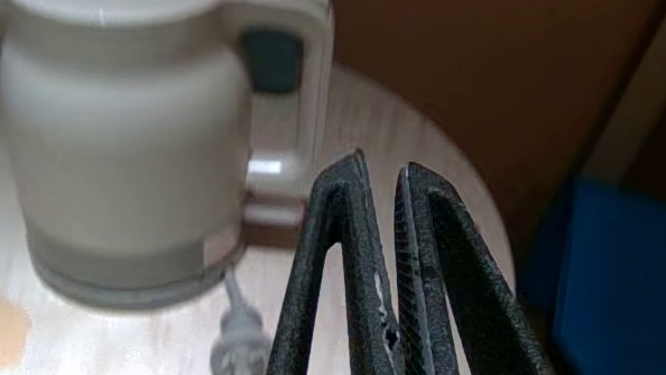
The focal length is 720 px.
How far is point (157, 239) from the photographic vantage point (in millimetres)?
407

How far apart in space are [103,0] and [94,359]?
200 millimetres

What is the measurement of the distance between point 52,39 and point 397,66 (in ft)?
1.667

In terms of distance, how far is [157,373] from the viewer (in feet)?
1.335

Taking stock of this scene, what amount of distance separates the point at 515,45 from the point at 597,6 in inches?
3.57

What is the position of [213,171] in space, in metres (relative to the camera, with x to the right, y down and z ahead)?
(-0.067, -0.008, 0.401)

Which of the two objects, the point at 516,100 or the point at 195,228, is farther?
the point at 516,100

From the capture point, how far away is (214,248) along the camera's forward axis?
44.0cm

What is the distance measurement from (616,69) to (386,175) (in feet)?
1.254

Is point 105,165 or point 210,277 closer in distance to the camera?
point 105,165

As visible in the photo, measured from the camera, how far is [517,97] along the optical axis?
0.831m

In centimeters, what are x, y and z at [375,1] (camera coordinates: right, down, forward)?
(4.2, -18.9, 75.1)

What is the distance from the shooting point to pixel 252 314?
17.42 inches

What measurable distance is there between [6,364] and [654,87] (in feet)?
2.277

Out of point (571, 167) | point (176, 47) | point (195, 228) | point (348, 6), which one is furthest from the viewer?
point (571, 167)

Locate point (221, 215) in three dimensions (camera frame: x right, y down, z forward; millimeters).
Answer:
(-66, 17, 425)

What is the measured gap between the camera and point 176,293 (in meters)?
0.438

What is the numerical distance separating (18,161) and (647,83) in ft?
2.151

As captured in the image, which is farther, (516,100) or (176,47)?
(516,100)

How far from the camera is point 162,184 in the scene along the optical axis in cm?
38.5

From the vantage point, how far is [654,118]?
0.821 metres

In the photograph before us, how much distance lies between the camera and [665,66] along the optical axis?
2.544ft

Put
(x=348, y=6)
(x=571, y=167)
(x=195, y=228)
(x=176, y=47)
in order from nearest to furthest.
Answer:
(x=176, y=47), (x=195, y=228), (x=348, y=6), (x=571, y=167)
